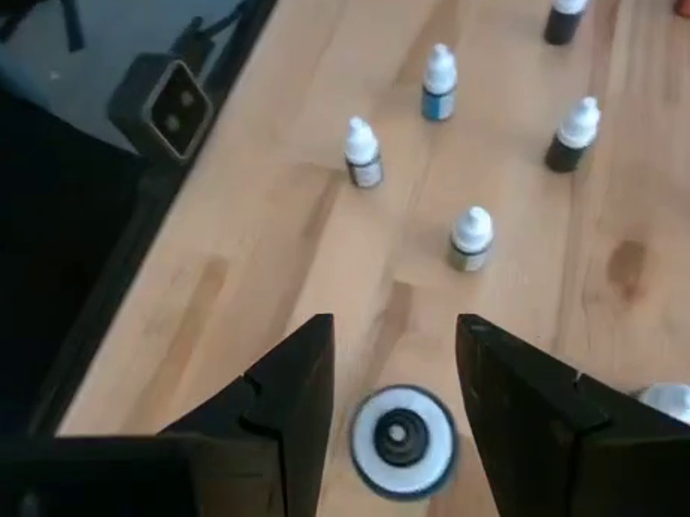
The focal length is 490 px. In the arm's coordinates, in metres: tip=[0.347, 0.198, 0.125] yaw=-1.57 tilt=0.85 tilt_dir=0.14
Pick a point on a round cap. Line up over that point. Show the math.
Round cap: pixel (395, 438)
Spot straight below the gripper: (420, 416)
Gap right in the picture: about -0.013 m
Gap up in the picture: about -0.008 m
Picture right, in the arm's axes = (cos(yaw), sin(yaw)) = (cos(-1.57), sin(-1.57)) = (0.001, -1.000)
Picture up, in the arm's axes = (-sin(yaw), cos(yaw)) = (1.000, 0.001)
Move = gap right * picture right + gap up * picture up = -0.013 * (0.001, -1.000) + (-0.008) * (1.000, 0.001) = (-0.008, 0.013) m
New position = tip + move = (0.347, 0.198) + (-0.008, 0.013) = (0.339, 0.211) m
Length of the move = sqrt((-0.008)^2 + 0.013^2) = 0.015 m
Lined up before the move (within 0.02 m)? 0.015 < 0.02, so yes
